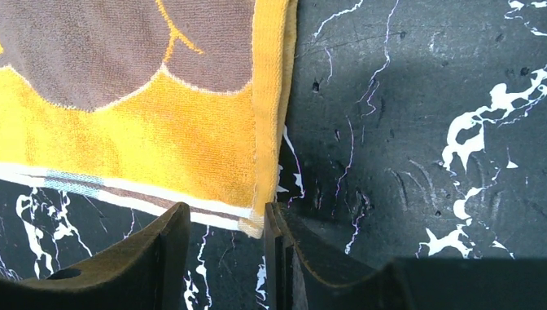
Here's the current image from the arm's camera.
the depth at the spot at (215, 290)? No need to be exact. 9 inches
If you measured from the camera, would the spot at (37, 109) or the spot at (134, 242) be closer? the spot at (134, 242)
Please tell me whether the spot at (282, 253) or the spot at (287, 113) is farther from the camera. the spot at (287, 113)
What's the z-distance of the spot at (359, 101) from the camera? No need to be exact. 7 inches
